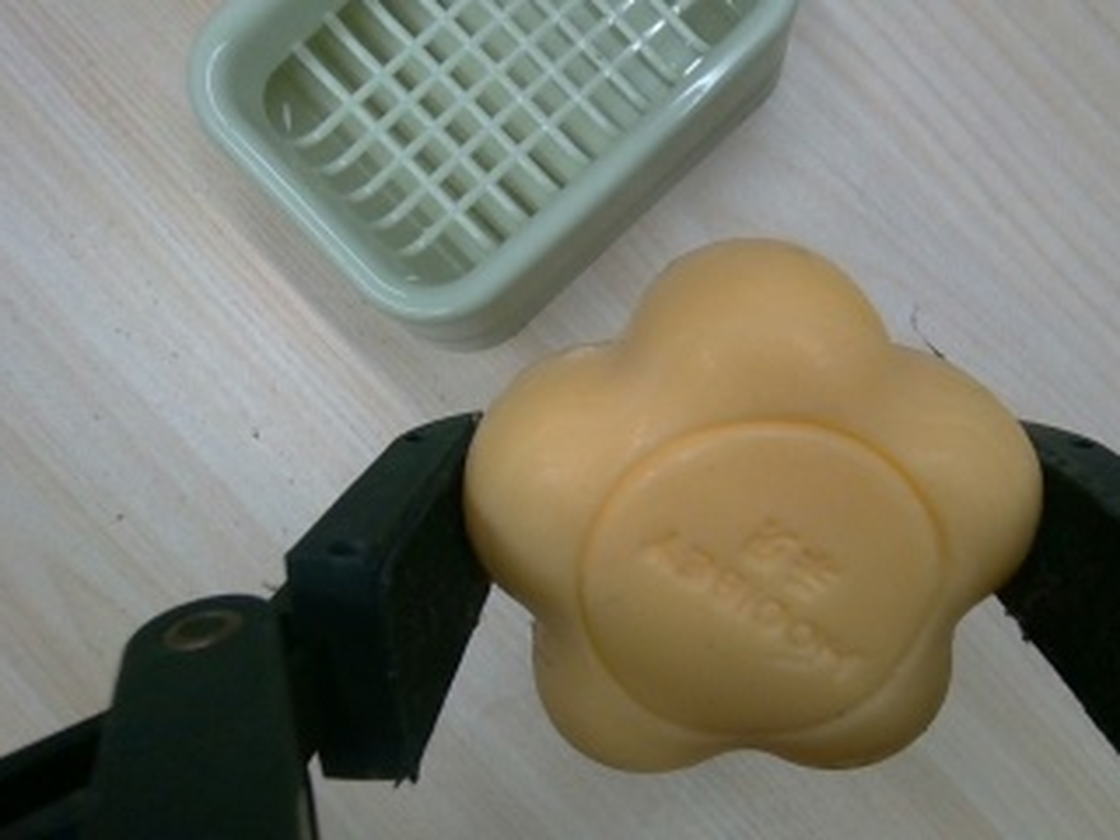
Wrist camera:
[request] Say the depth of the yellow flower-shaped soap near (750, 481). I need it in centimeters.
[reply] About 7.0 centimeters.
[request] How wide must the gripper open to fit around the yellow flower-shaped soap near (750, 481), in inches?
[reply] About 2.1 inches.
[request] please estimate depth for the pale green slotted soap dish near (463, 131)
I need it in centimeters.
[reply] About 18.3 centimeters.
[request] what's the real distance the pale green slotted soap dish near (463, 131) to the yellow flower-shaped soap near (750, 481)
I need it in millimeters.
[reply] About 147 millimeters.
